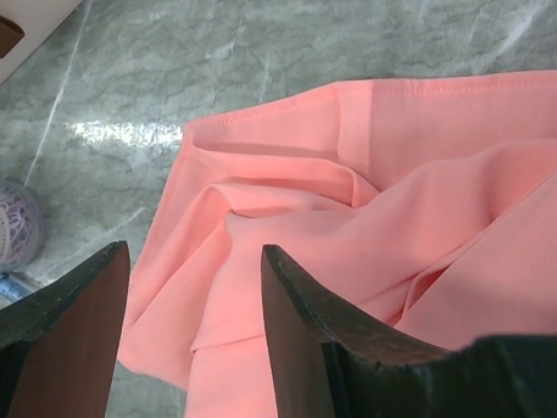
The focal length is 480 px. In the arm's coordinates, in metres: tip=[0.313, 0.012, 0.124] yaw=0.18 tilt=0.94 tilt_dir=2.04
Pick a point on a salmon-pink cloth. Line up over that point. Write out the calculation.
Salmon-pink cloth: at (432, 198)
Spot straight below the gripper: (249, 239)
Error right in the image ~ 0.073 m
Error up in the image ~ 0.018 m
Image right, in the arm's axes = (cos(yaw), sin(yaw)) = (cos(0.18), sin(0.18)) = (0.984, 0.179)
Image up, in the arm's axes = (-sin(yaw), cos(yaw)) = (-0.179, 0.984)
Move = error right * image right + error up * image up = 0.073 * (0.984, 0.179) + 0.018 * (-0.179, 0.984) = (0.069, 0.031) m
Target = tip + move = (0.313, 0.012) + (0.069, 0.031) = (0.382, 0.043) m
Length of the move = sqrt(0.069**2 + 0.031**2) = 0.076 m
Lined up to begin with (within 0.02 m)? 0.076 >= 0.02, so no
